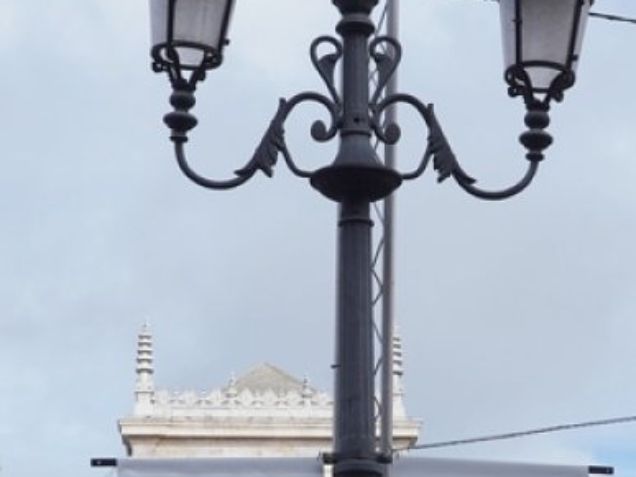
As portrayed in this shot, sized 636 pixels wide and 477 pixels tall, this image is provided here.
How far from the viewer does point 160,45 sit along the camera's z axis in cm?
1084

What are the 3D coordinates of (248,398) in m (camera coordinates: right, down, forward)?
(-1.71, 3.97, 58.41)

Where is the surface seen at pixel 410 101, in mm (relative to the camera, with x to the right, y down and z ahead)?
(431, -642, 11035)

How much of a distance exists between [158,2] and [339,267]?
149 cm

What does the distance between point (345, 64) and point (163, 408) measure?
156 ft

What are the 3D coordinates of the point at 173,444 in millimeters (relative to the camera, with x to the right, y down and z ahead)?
(-3534, 5042, 57678)

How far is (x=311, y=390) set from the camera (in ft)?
196

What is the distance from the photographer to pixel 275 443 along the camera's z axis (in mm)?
57782

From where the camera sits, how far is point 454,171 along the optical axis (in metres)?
10.9

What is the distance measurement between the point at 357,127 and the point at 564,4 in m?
1.15

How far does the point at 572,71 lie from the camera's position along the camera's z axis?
1106 cm

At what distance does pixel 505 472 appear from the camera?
1092 centimetres

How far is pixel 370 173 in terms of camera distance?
1064cm

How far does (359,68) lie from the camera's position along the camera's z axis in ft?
35.9

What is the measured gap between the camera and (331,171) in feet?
34.9
